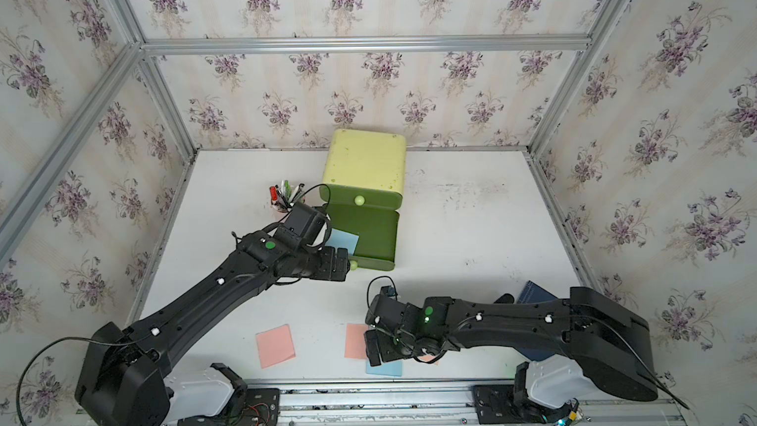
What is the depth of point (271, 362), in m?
0.81
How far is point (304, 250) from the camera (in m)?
0.67
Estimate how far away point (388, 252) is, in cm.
91.0
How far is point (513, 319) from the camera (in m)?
0.50
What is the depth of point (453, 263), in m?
0.97
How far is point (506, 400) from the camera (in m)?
0.76
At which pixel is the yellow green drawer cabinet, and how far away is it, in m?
(363, 170), 0.890 m
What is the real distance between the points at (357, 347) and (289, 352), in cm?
15.4
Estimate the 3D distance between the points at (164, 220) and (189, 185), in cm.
12.7
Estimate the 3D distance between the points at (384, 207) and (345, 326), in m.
0.30
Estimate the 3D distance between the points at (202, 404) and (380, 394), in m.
0.38
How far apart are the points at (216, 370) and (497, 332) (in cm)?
49.1
